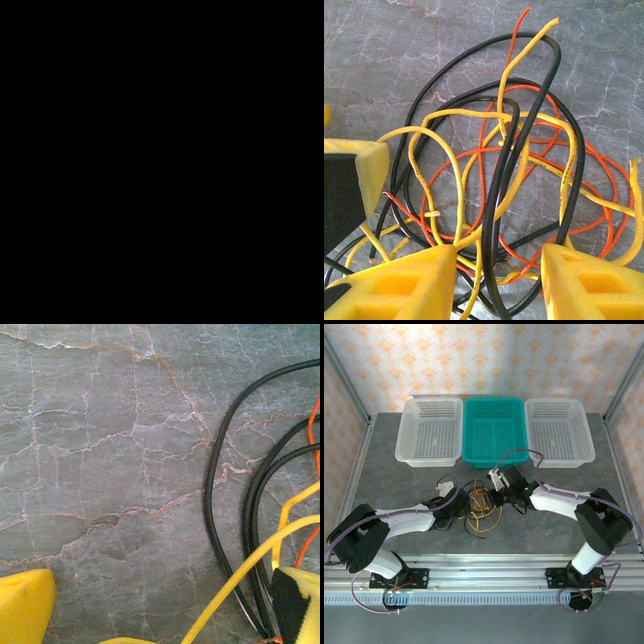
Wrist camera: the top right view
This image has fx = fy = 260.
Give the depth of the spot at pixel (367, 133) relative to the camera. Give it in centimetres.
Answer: Roughly 19.6 centimetres.
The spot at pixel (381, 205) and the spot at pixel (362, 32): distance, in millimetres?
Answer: 144 millimetres
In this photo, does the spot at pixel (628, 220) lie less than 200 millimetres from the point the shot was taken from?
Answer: yep
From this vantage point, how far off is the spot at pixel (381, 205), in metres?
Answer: 0.181 metres, roughly.
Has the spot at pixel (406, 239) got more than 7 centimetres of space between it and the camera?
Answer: yep
